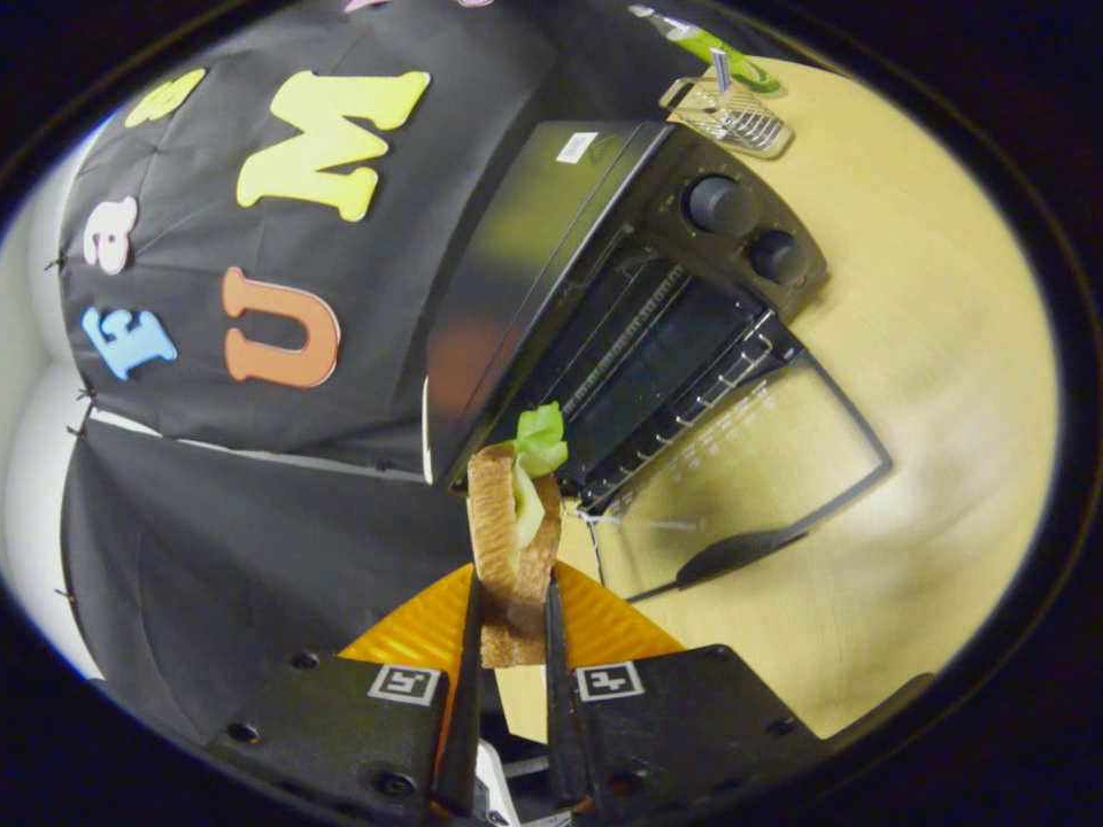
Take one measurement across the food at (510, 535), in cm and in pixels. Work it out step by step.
True size ≈ 3.3 cm
Edge pixels: (471, 535), (560, 535)
Apparent size = 560 - 471 = 89 px
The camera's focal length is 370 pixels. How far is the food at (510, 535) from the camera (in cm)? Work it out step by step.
Depth = focal length * true size / apparent size = 370 * 3.3 / 89 = 13.7 cm
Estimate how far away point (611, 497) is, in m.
0.400
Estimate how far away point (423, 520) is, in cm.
103.0
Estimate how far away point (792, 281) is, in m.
0.169
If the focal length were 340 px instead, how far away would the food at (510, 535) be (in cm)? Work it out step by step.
Depth = focal length * true size / apparent size = 340 * 3.3 / 89 = 12.6 cm
